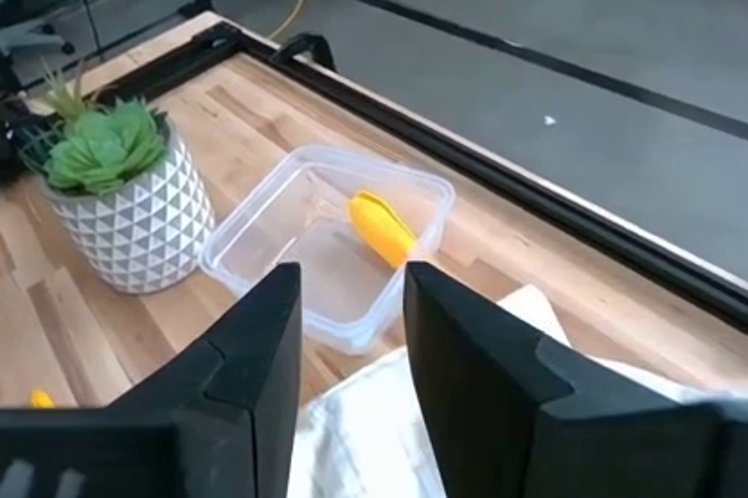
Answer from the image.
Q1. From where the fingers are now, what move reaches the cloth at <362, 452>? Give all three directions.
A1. Right 2.5 centimeters, then down 22.9 centimeters, then forward 18.7 centimeters.

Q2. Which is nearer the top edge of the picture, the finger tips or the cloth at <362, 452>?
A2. The finger tips.

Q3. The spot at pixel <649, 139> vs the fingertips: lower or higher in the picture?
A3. Higher.

